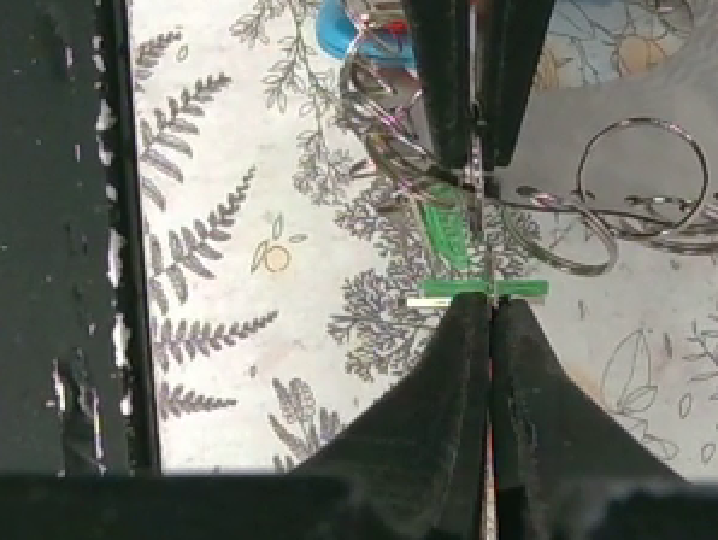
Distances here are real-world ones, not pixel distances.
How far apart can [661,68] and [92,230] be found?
17.6 cm

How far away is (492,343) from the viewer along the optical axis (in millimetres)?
122

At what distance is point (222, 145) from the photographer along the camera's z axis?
0.935ft

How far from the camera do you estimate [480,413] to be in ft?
0.321

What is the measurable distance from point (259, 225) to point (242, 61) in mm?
49

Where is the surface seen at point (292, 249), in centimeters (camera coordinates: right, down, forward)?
(-1.9, -0.6, 28.3)

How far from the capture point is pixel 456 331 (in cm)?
12.5

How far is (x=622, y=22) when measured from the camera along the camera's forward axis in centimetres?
27.7

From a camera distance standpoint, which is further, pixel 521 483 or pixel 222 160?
pixel 222 160

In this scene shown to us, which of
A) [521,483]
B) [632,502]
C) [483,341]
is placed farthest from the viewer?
[483,341]

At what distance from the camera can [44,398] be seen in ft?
0.939

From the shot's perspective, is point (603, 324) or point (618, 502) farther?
point (603, 324)

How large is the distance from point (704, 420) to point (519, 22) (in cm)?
18.7

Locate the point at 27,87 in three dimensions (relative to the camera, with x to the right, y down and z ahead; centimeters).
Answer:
(-9.6, -5.4, 28.9)

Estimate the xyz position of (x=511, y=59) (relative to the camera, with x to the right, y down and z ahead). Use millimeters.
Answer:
(22, -30, 132)

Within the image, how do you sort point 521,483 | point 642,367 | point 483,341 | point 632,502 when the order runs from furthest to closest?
point 642,367, point 483,341, point 521,483, point 632,502

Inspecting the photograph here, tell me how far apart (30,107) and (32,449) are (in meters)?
0.098

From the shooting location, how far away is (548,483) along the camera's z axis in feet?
0.253

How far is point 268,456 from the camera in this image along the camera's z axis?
282 millimetres

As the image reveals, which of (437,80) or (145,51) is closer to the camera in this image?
(437,80)

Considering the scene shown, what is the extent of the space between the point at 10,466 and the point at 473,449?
229 mm

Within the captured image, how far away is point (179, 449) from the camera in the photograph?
0.933ft

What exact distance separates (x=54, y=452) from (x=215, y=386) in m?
0.048
